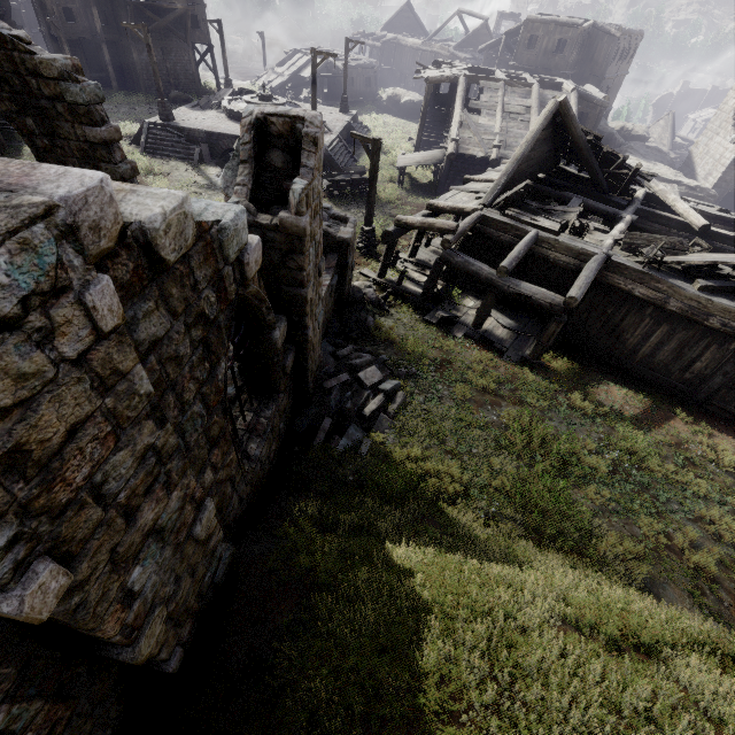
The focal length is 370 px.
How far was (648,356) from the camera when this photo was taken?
12578mm

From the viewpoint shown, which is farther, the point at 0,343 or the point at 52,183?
the point at 52,183

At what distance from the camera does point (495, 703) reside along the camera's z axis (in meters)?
3.39

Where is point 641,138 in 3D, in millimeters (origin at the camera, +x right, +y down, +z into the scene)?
(29067, -24314, 39000)

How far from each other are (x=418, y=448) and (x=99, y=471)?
7.09 meters

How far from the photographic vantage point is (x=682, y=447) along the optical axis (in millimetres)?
10719

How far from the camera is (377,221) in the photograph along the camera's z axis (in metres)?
20.2

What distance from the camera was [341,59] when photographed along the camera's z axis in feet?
131

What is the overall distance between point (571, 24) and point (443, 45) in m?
18.2

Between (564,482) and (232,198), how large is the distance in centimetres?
885

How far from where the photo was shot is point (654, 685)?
140 inches

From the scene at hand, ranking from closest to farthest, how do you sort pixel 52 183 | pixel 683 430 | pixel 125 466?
pixel 52 183, pixel 125 466, pixel 683 430

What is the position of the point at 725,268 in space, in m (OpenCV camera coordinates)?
(11.91, -3.31, 12.23)

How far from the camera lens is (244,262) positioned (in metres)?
4.42

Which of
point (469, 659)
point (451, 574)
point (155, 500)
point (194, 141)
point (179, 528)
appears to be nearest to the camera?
point (155, 500)

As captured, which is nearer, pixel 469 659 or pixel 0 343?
pixel 0 343

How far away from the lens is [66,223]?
1718 millimetres

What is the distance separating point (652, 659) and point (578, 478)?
5770 mm

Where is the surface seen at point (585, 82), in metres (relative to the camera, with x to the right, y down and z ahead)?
(18.20, -23.87, 30.73)

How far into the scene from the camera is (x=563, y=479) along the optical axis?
27.3 ft

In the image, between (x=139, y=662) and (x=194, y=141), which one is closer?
(x=139, y=662)

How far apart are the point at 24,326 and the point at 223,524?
459cm

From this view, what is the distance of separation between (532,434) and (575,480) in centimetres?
143
